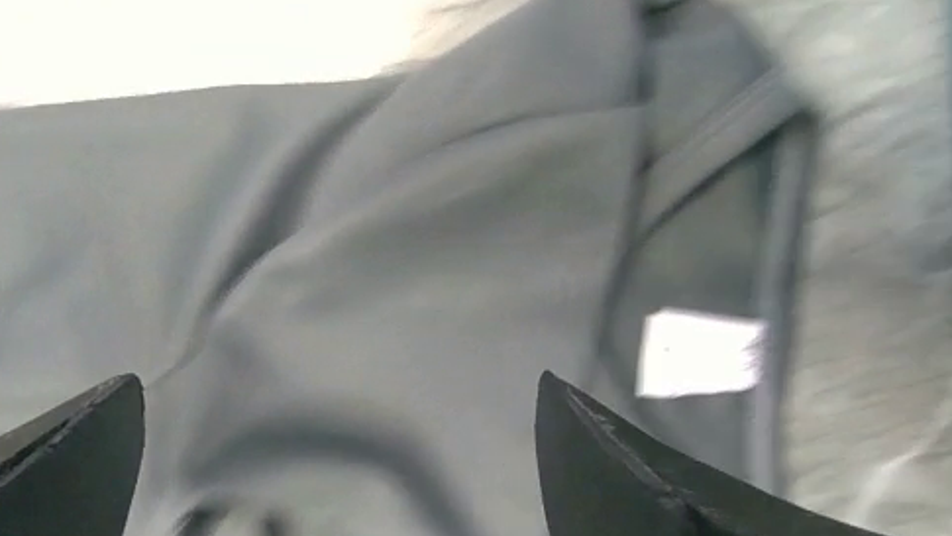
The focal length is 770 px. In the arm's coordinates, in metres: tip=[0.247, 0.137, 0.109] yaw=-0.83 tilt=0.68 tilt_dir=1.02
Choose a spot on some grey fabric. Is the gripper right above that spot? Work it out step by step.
Grey fabric: at (340, 275)
Going straight down, the gripper lands at: (421, 288)
Error right in the image ≈ -0.027 m
Error up in the image ≈ 0.003 m
Image right, in the arm's axes = (cos(yaw), sin(yaw)) = (cos(-0.83), sin(-0.83)) = (0.675, -0.738)
Image up, in the arm's axes = (-sin(yaw), cos(yaw)) = (0.738, 0.675)
Move = error right × image right + error up × image up = -0.027 × (0.675, -0.738) + 0.003 × (0.738, 0.675) = (-0.016, 0.022) m
Target = tip + move = (0.247, 0.137) + (-0.016, 0.022) = (0.231, 0.159) m
Distance to move = √((-0.016)² + 0.022²) = 0.027 m
Lined up (within 0.02 m)? 0.027 ≥ 0.02, so no
